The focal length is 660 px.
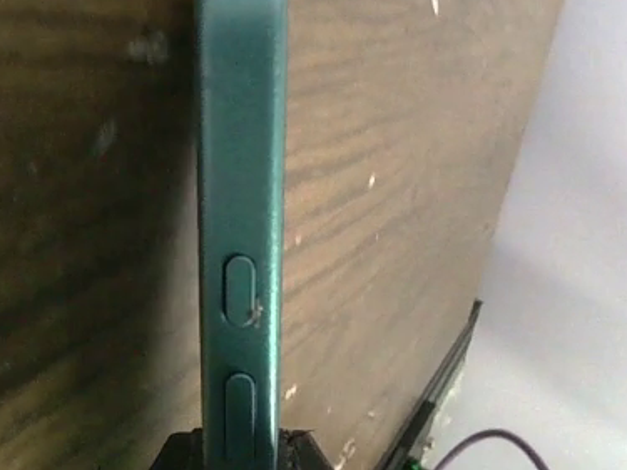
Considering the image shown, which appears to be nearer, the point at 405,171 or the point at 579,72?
the point at 405,171

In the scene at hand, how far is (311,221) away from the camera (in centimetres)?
19.3

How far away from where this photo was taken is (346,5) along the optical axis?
0.17 metres

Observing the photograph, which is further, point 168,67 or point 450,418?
point 450,418

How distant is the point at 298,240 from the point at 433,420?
48.9 centimetres

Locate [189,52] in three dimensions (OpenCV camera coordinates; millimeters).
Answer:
(-22, -32, 112)

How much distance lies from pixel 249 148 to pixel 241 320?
1.8 cm

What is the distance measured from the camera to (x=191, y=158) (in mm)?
123

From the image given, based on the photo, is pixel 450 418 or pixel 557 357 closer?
pixel 557 357

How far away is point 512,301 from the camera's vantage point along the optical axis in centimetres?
73.3

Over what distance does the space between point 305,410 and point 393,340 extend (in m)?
0.12

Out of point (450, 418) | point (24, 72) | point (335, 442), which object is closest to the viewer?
point (24, 72)

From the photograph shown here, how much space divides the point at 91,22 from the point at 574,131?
644 mm

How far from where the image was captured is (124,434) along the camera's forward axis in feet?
0.43

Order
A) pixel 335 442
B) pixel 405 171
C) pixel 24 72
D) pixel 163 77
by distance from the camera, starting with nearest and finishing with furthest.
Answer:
pixel 24 72, pixel 163 77, pixel 405 171, pixel 335 442

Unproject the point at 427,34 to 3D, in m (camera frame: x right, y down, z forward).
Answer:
(0.040, -0.073, 0.243)

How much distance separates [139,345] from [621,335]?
2.201 ft

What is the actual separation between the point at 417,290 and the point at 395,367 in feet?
0.16

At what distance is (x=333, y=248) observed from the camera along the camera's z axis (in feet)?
0.71

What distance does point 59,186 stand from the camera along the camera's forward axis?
0.302 ft

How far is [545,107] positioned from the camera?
66.8cm

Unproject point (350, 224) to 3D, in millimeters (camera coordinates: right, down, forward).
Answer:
(12, -3, 228)

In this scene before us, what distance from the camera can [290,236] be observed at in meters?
0.18
